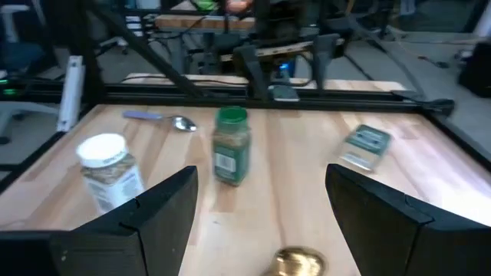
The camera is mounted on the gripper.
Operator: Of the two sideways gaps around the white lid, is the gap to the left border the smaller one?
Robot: Yes.
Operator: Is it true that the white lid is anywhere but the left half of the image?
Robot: No.
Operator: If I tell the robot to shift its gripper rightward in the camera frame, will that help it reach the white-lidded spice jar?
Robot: No.
